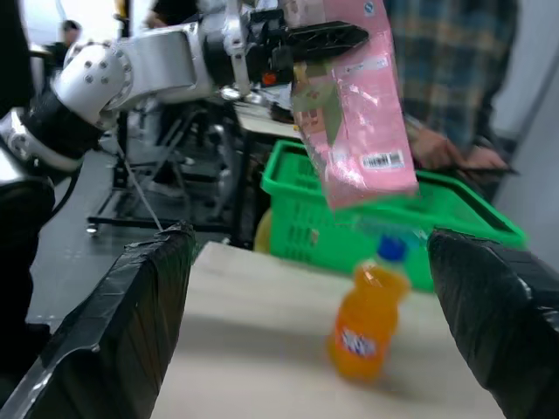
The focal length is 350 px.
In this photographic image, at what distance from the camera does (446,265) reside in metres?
0.091

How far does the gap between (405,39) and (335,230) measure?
57.9 centimetres

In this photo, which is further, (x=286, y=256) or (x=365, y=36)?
(x=286, y=256)

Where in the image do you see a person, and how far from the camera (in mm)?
(447, 71), 852 mm

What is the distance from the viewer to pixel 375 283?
34.1 cm

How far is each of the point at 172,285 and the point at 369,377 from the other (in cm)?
34.9

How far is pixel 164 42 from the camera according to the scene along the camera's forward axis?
0.282m

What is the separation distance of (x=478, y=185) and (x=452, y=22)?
0.412 metres

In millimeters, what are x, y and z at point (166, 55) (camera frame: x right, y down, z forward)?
(-91, -129, 284)

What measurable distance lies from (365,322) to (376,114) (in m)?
0.201

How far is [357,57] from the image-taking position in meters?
0.305

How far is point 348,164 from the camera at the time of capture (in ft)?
1.000

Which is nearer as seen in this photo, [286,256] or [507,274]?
[507,274]

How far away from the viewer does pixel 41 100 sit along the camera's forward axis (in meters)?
0.283

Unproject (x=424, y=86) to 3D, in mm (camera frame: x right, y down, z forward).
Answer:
(373, -311, 862)

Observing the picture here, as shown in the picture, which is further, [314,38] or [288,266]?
[288,266]

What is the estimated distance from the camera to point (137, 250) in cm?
7.8

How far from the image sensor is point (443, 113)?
2.869ft
